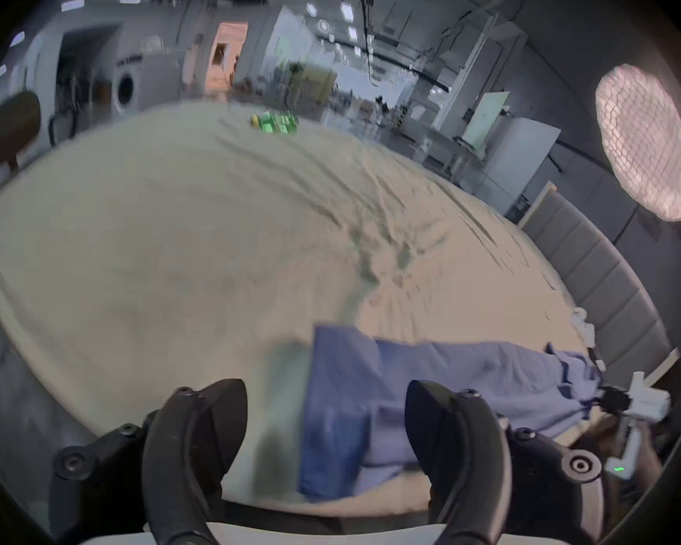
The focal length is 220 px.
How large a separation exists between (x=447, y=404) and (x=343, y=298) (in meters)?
0.151

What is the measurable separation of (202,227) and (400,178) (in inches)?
21.92

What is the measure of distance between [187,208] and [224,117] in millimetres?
559

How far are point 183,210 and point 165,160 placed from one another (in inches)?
6.84

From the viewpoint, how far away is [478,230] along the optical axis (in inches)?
22.85

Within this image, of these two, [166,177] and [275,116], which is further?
[275,116]

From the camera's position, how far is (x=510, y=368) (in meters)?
0.225

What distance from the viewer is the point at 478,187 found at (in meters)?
3.151

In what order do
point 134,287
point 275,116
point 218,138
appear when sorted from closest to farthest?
point 134,287 → point 218,138 → point 275,116

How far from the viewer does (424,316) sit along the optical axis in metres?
0.239

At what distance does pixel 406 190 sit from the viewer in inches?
20.95

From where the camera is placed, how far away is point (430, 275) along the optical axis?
0.301 m

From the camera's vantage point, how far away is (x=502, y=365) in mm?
224

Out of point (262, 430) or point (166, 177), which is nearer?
point (262, 430)

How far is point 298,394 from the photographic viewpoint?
144 mm

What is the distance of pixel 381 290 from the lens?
0.241 m

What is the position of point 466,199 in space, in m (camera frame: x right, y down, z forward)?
(0.547, -0.317, 0.848)

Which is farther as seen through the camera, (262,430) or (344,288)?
(344,288)

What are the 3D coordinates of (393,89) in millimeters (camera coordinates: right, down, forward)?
(1582, -5241, 4951)

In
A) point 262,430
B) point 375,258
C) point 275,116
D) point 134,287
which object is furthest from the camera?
point 275,116

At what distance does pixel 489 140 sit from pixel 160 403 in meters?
4.811

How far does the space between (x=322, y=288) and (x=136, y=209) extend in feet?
0.812

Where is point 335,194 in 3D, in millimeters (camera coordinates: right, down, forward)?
(-7, -129, 359)
